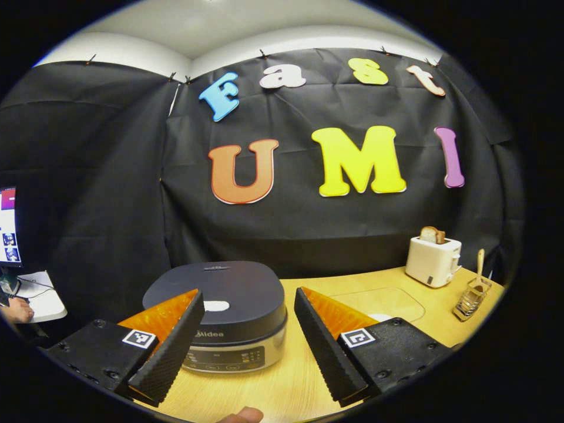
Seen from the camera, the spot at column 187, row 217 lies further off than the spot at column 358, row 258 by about 10 centimeters.
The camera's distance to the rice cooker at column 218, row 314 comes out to 17 centimeters.
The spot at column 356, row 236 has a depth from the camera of 61 centimeters.
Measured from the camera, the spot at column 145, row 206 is 67 centimeters away.
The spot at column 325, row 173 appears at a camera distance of 63 centimeters.
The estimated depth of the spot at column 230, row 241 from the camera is 69 centimeters.
